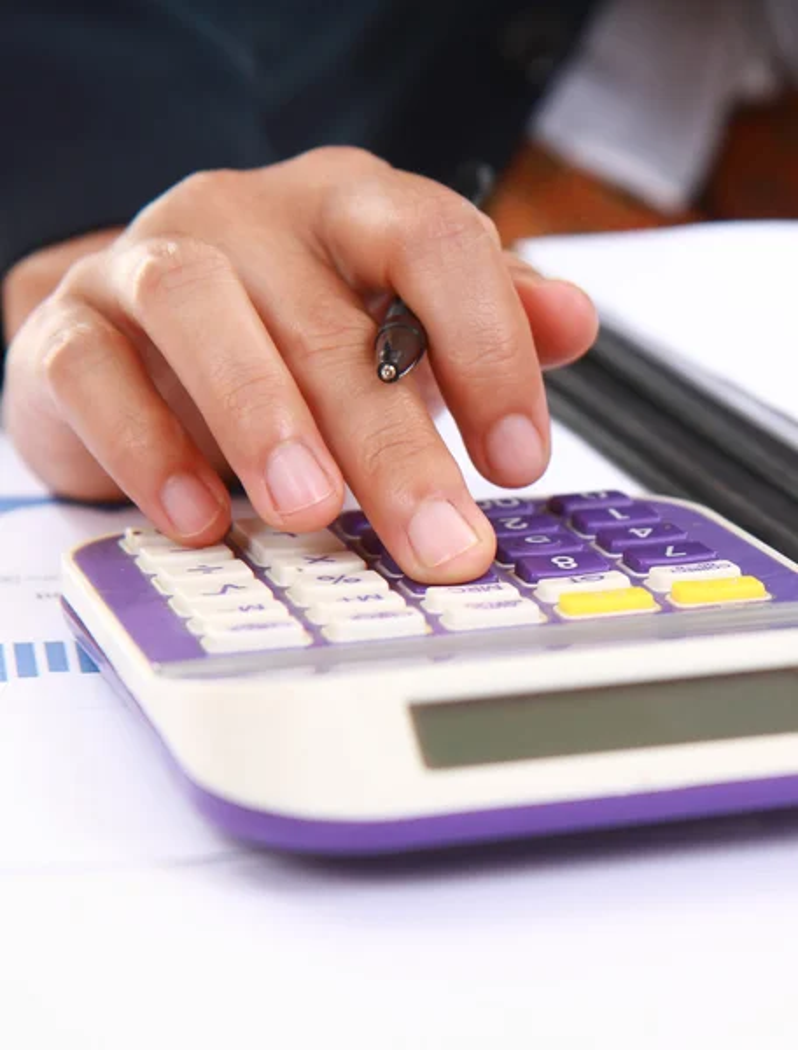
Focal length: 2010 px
Measured along its longest side, the yellow button at pixel column 608, row 602 is about 1.7 cm.
When the pen at pixel column 399, row 315 and the yellow button at pixel column 608, row 602 are compared by distance to the camera, the closer is the yellow button.
Measured across, the pen at pixel column 399, row 315 comes to 0.9 cm.
